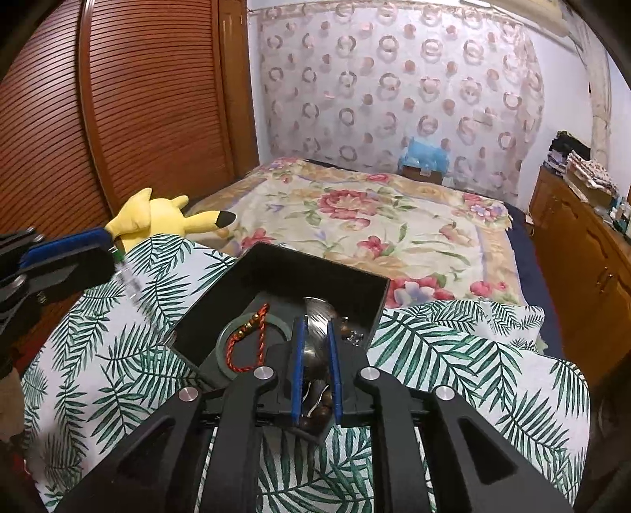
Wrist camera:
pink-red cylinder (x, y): not in frame
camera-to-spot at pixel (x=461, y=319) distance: 45.4 cm
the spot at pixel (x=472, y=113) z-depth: 121.1 cm
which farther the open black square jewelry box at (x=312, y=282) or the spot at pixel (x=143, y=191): the spot at pixel (x=143, y=191)
